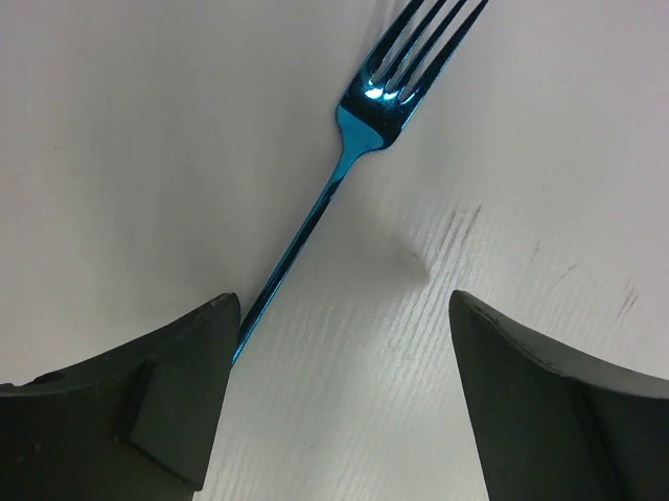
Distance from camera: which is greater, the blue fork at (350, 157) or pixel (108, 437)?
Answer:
the blue fork at (350, 157)
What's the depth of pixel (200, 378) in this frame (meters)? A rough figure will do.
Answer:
roughly 0.11 m
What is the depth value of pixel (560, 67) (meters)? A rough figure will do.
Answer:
roughly 0.15 m
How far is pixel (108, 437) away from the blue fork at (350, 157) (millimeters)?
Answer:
roughly 109 mm
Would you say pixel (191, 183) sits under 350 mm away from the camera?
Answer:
yep
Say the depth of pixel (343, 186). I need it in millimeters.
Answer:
roughly 147 mm
